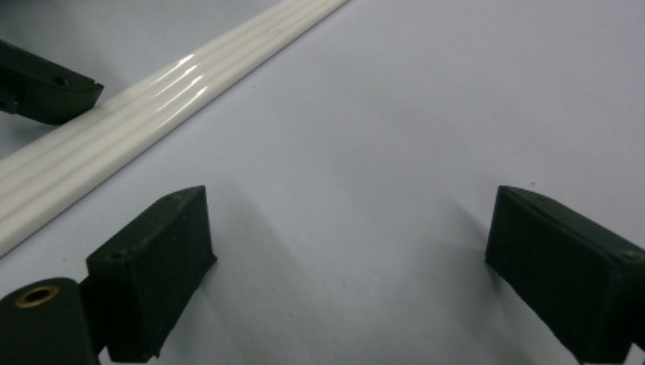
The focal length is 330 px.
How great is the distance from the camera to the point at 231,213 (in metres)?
0.105

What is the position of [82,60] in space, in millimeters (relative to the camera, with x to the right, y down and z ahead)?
(-100, -51, 138)

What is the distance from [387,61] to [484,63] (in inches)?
1.59

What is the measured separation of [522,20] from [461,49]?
0.037 metres

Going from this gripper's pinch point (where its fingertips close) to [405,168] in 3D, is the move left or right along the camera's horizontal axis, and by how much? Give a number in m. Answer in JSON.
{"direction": "right", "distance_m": 0.020}

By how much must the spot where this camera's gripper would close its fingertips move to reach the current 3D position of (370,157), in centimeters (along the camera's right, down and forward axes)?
(0.8, -1.5, 0.2)

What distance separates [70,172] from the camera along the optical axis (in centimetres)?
10.8

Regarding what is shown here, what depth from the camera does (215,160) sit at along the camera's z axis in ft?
0.375

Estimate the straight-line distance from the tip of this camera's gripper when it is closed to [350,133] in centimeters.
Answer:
2.5

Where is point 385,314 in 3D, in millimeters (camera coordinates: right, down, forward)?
(18, 36, 91)

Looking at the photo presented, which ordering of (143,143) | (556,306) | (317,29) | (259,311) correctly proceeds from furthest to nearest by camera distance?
(317,29) > (143,143) > (259,311) > (556,306)

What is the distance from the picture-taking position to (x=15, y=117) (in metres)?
0.123

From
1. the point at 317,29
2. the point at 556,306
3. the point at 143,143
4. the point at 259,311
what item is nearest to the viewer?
the point at 556,306

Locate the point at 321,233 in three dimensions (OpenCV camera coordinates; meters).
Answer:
(0.000, 0.016, 0.102)

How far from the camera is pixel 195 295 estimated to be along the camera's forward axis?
9.4cm

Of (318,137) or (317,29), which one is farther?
(317,29)

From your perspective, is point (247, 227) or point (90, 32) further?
point (90, 32)

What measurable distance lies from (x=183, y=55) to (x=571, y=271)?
14.9 centimetres

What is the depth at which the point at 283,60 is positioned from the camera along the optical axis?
0.448 feet

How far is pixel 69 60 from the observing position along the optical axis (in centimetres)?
13.8

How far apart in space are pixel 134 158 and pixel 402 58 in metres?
0.110

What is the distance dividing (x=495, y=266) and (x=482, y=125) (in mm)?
53

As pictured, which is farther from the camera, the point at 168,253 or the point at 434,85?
the point at 434,85

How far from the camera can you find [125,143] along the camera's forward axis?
11.4 centimetres

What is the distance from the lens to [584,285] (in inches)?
2.37

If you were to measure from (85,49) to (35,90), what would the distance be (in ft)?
0.168

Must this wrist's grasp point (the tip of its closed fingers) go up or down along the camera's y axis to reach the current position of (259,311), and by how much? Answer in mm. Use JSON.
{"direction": "down", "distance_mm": 29}
